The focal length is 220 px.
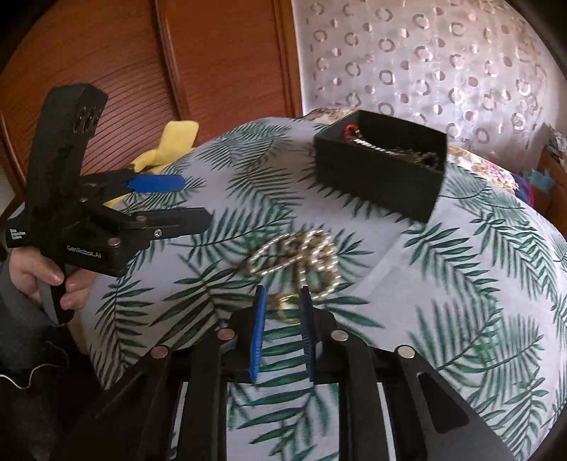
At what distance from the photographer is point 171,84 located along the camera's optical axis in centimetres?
61.5

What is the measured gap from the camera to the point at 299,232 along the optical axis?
0.184 meters

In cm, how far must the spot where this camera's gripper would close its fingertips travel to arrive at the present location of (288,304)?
1.7

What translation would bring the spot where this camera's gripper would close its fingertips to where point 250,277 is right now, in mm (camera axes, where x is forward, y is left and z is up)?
(34, 26, 8)

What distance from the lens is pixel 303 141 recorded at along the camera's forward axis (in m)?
0.318

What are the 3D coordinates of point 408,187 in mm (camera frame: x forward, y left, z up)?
(163, -109, 44)

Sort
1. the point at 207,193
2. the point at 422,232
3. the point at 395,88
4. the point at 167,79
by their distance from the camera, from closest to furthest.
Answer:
1. the point at 422,232
2. the point at 207,193
3. the point at 167,79
4. the point at 395,88

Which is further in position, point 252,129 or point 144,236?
point 252,129

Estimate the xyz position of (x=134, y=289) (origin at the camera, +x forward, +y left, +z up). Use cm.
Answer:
(16.6, 13.8, -4.7)

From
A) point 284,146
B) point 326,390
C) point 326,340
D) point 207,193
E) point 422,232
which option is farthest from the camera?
point 284,146

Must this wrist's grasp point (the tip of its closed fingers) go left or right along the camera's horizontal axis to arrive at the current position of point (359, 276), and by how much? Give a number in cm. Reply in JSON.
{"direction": "right", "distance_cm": 5.5}

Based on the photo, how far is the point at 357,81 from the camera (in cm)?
155.0

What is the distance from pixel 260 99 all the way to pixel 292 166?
101.1cm

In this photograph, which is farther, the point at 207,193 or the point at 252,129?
the point at 252,129

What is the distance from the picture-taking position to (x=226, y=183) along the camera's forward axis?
26.1 cm

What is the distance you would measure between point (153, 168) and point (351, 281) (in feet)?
2.050

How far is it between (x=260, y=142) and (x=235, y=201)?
15.7cm

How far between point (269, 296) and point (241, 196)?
0.126m

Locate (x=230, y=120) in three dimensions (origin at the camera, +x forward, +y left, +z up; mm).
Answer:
(942, 254, 583)

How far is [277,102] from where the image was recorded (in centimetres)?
111.6

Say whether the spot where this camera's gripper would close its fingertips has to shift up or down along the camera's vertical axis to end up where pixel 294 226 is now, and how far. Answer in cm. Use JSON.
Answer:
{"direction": "up", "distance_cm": 4.8}

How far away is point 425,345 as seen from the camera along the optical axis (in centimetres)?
10.7

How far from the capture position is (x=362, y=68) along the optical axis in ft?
4.679

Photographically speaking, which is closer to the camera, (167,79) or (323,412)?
(323,412)

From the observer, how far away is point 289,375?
112mm

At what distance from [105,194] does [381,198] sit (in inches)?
9.90

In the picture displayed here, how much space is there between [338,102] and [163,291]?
2.280 m
